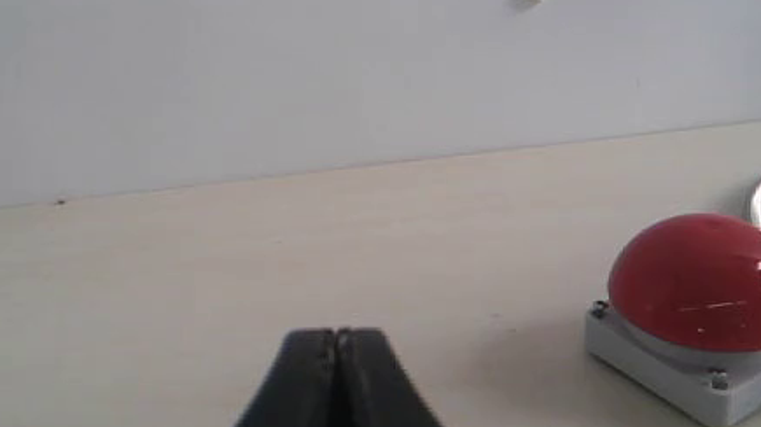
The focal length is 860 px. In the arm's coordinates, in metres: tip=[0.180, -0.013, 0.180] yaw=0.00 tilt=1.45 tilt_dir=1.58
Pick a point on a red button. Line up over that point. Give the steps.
Red button: pixel (705, 289)
Spot straight below the gripper: below the picture
Error right in the picture ≈ 0.154 m
Error up in the picture ≈ 0.237 m
Picture right, in the arm's axes = (cos(yaw), sin(yaw)) = (cos(0.00), sin(0.00)) = (1.000, 0.000)
Picture up, in the arm's axes = (-sin(yaw), cos(yaw)) = (0.000, 1.000)
Move = error right * picture right + error up * picture up = 0.154 * (1.000, 0.000) + 0.237 * (0.000, 1.000) = (0.154, 0.237) m
New position = tip + move = (0.180, -0.013) + (0.154, 0.237) = (0.334, 0.224) m
Length of the move = sqrt(0.154^2 + 0.237^2) = 0.283 m
Lined up before moving (within 0.02 m)? 0.283 >= 0.02, so no
